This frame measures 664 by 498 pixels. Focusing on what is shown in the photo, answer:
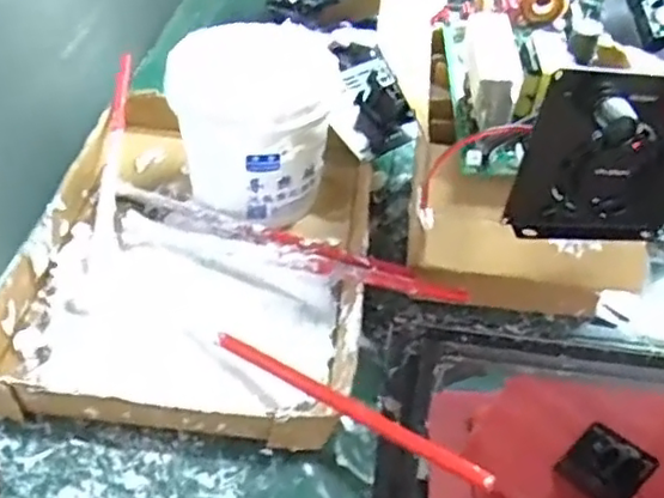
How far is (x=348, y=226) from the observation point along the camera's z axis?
1.959 feet

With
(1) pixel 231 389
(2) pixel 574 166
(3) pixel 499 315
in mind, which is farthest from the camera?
(3) pixel 499 315

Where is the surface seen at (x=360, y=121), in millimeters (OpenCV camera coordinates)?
(25, -110, 630)

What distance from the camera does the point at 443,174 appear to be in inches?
17.16

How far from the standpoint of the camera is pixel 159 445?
0.45m

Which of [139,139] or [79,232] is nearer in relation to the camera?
[79,232]

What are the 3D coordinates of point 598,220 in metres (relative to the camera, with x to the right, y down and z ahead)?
(0.142, -0.015, 0.382)

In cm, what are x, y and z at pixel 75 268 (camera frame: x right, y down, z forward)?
(-18.9, 1.5, 54.5)

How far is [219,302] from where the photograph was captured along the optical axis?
527mm

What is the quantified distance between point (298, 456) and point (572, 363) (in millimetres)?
228

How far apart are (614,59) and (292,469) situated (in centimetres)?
38.2

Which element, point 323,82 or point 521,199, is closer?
point 521,199

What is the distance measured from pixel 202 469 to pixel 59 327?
150mm

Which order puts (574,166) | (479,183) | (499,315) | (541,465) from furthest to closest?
(541,465)
(499,315)
(479,183)
(574,166)

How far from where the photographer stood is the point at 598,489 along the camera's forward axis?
896mm

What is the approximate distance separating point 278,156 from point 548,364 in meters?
0.26

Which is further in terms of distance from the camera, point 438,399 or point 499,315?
point 438,399

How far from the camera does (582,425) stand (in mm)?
966

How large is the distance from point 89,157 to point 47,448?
0.25 m

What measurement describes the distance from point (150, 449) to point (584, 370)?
32.0cm

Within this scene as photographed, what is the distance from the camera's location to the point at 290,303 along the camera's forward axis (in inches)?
20.80

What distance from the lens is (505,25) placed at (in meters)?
0.45

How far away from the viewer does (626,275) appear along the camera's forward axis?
1.412 ft
